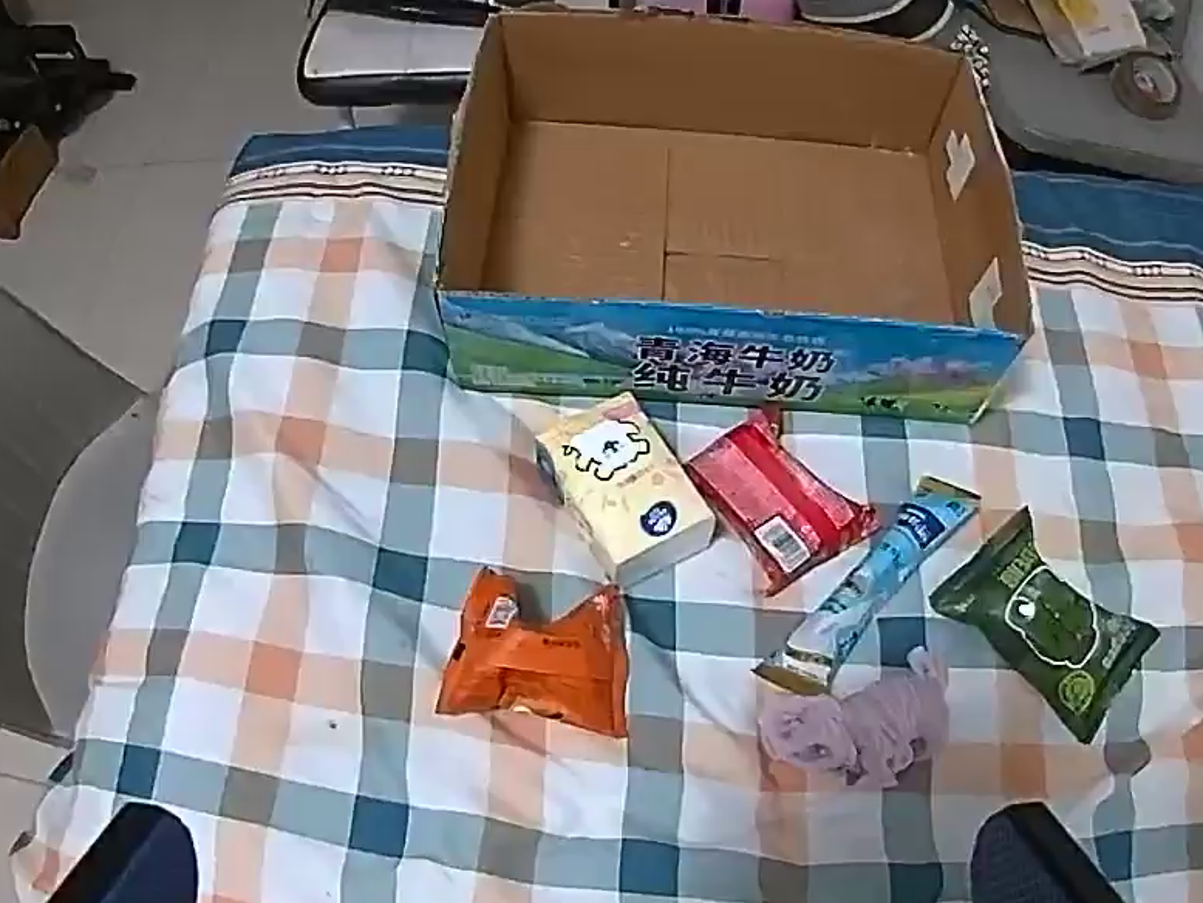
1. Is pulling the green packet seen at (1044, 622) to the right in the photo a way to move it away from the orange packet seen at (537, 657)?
Yes.
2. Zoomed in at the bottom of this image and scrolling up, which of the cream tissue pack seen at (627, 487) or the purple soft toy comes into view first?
The purple soft toy.
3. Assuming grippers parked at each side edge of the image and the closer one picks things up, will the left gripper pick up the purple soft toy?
No.
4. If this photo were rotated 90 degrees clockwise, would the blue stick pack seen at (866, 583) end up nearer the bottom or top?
Bottom.
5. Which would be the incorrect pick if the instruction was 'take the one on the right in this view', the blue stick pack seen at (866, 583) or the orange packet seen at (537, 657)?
The orange packet.
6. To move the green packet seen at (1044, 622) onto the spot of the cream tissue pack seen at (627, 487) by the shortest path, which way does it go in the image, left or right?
Left.
